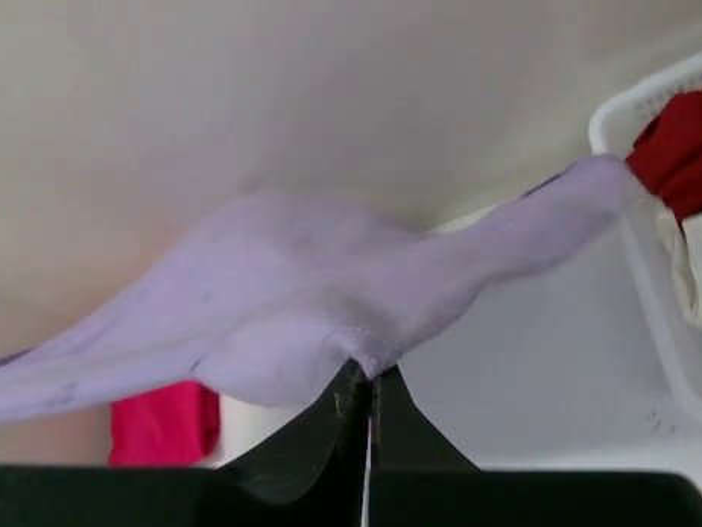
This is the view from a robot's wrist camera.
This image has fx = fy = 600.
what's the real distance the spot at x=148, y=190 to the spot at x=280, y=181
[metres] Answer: Around 0.158 metres.
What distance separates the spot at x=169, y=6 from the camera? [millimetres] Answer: Roughly 512 millimetres from the viewpoint.
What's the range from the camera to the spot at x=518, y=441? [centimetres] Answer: Estimated at 59.7 centimetres.
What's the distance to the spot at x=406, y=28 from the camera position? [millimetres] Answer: Somewhere near 532 millimetres.
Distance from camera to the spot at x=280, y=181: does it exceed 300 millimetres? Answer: Yes.
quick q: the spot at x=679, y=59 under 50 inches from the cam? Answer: Yes.
